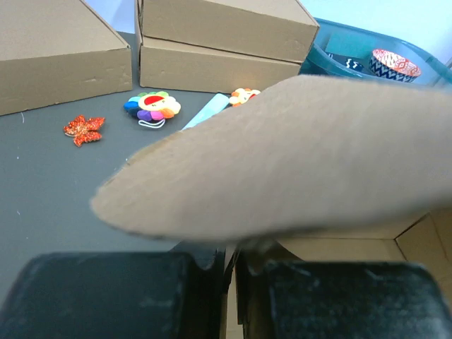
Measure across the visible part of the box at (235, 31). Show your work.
Physical size ≈ 26.0 cm
Edge pixels: (143, 31), (316, 31)
Size in pixels = 316 - 143 = 173 px
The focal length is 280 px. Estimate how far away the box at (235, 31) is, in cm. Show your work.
Distance from the camera = focal length · physical size / size in pixels = 280 · 26.0 / 173 = 42.1 cm
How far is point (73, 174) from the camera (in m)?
0.28
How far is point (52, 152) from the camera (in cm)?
29.4
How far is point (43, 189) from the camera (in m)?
0.26
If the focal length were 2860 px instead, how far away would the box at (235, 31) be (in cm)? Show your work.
Distance from the camera = focal length · physical size / size in pixels = 2860 · 26.0 / 173 = 429.8 cm
